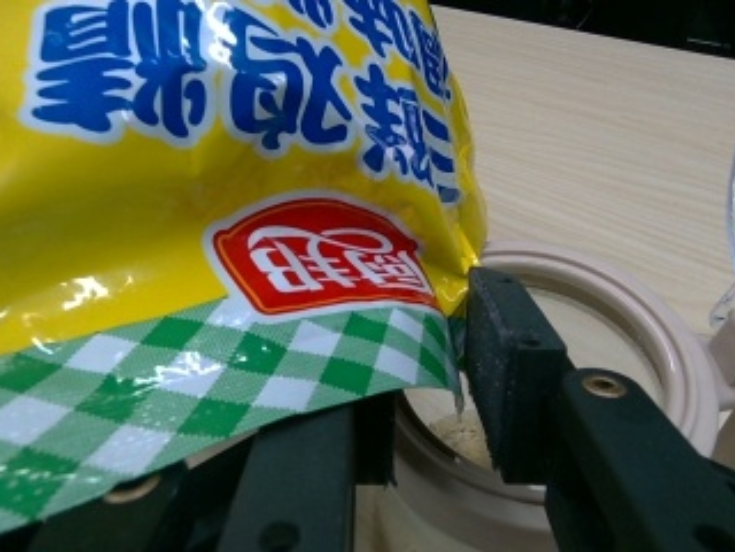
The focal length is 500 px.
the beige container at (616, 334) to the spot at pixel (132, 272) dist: 112 mm
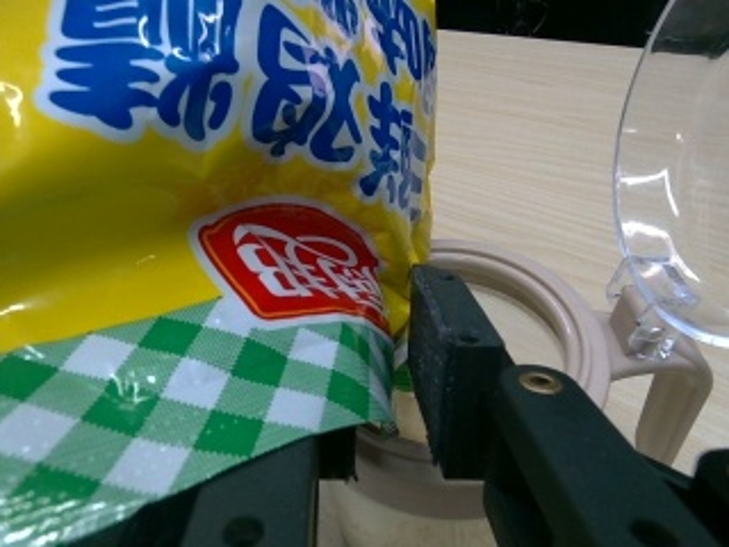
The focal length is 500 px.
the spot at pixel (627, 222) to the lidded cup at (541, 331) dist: 35 mm
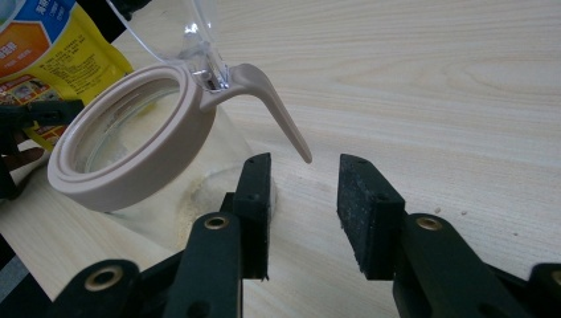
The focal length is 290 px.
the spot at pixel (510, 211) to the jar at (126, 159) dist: 169 mm
